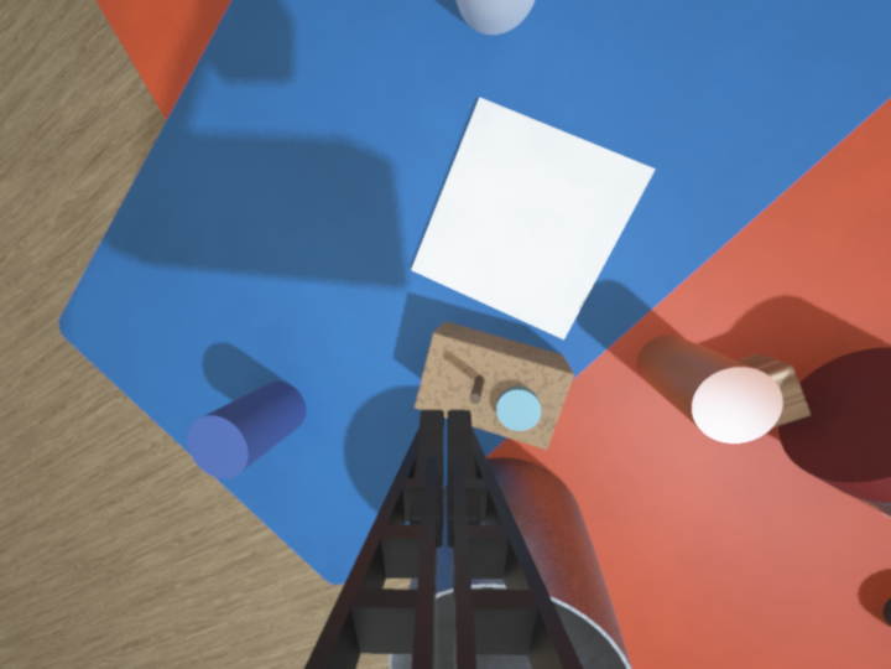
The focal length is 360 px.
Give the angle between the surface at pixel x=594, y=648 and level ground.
about 89 degrees
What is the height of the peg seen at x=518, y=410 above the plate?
about 0.6 centimetres
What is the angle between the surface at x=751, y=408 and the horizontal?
about 0 degrees
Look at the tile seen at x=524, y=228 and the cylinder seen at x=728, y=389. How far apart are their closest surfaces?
about 4.0 centimetres
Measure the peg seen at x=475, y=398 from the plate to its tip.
about 2.5 centimetres
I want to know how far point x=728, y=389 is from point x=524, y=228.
about 11.3 centimetres
